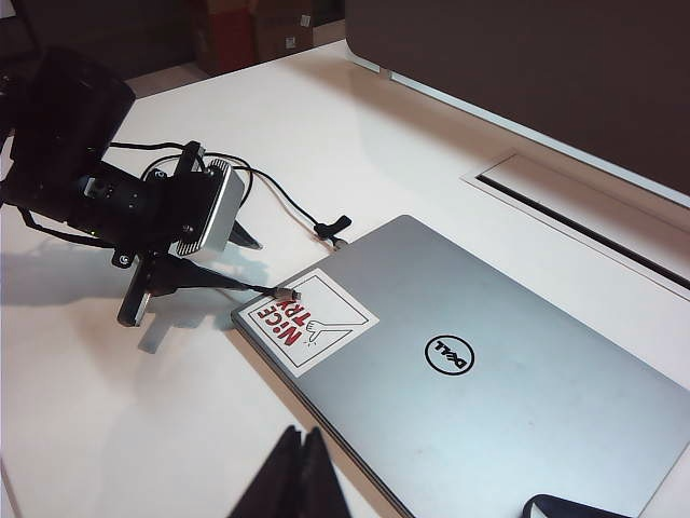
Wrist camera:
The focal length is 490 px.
Question: Were the silver Dell laptop @ (470, 396) swapped with the red-lettered sticker @ (305, 329), would the silver Dell laptop @ (470, 396) move toward the left side of the frame?
Answer: yes

Question: In photo terms, if a rope tied to the silver Dell laptop @ (470, 396) is pulled leftwards, does the silver Dell laptop @ (470, 396) move toward the centre or away from the centre?
Answer: toward the centre

